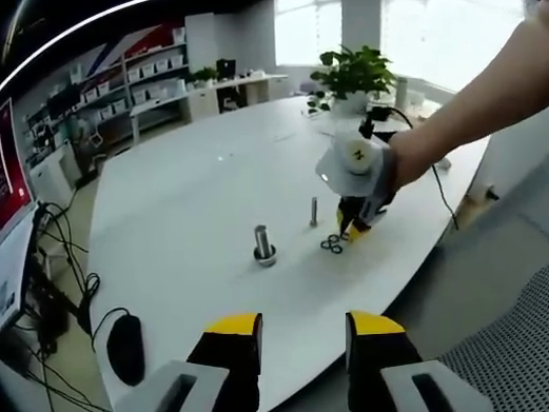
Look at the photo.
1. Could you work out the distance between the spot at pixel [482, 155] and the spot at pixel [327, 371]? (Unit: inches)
40.4 inches
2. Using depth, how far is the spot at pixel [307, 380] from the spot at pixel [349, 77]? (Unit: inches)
42.0 inches
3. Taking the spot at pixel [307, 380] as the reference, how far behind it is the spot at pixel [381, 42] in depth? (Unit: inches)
67.4 inches
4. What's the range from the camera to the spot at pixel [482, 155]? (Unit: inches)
24.9 inches
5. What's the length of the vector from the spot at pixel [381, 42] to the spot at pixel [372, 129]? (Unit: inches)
109.2 inches
